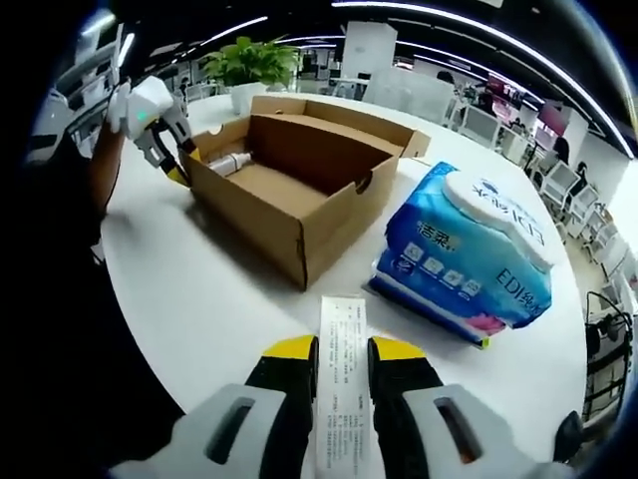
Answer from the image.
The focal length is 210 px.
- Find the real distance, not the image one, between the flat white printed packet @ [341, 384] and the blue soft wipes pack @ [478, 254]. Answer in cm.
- Roughly 11.4 cm
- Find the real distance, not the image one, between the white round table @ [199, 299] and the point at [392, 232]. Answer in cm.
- Roughly 19.5 cm
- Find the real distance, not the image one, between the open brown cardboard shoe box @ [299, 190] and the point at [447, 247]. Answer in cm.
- Roughly 23.7 cm
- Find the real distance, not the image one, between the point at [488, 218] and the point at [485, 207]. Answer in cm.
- Roughly 0.8 cm
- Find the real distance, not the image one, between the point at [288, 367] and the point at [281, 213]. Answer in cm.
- Roughly 10.0 cm
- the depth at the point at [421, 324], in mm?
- Roughly 183 mm
